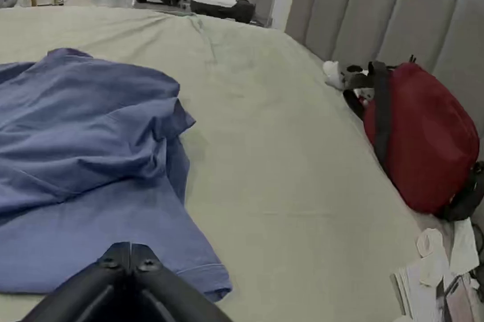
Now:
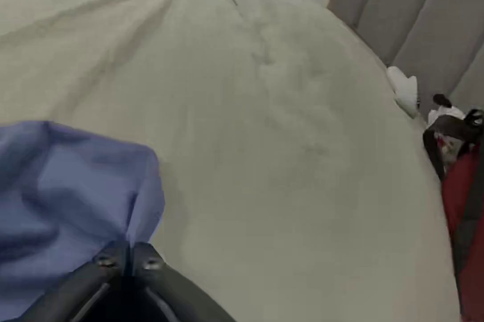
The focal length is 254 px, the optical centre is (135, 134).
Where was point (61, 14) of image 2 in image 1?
[92, 44]
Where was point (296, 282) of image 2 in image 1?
[217, 136]
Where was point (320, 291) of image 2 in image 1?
[234, 142]
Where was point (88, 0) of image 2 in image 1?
[107, 37]
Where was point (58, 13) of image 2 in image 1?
[90, 43]
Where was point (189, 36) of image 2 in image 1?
[166, 53]
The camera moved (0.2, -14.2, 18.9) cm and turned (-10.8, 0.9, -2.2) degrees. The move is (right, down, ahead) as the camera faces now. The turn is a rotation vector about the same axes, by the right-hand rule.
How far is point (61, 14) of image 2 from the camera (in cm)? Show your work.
Match in image 1: (92, 44)
Lens distortion: too large to triangulate
Depth by eye ≈ 28.6 cm
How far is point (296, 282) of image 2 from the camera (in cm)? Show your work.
Match in image 1: (217, 136)
Lens distortion: too large to triangulate
Depth by eye ≈ 11.8 cm
